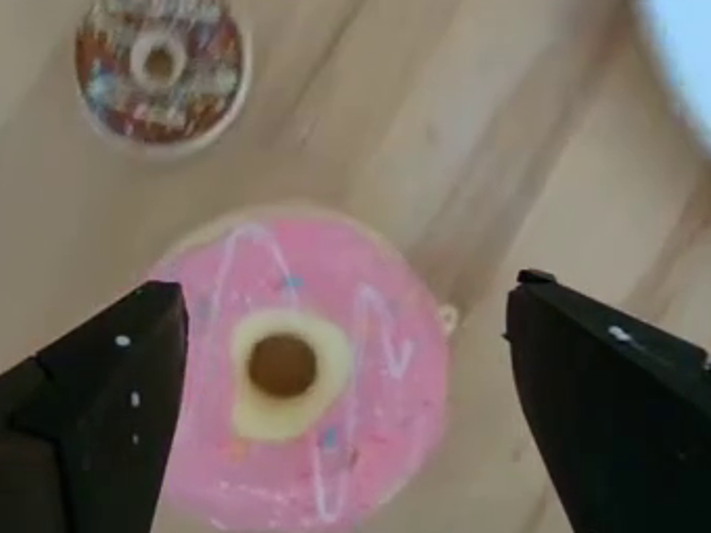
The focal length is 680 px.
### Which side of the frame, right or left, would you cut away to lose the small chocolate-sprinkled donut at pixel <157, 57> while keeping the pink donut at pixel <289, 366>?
Left.

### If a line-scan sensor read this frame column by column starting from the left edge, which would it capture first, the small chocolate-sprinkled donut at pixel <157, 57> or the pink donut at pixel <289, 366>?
The small chocolate-sprinkled donut.

